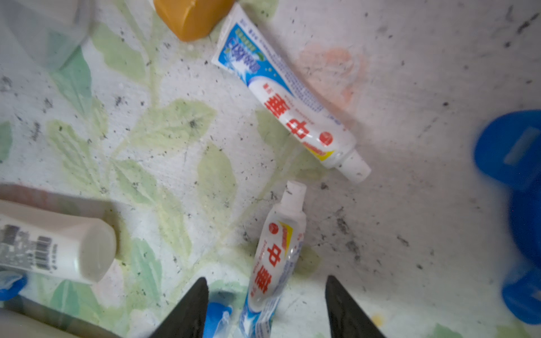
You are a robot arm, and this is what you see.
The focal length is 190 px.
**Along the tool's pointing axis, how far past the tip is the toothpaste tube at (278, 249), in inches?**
0.5 inches

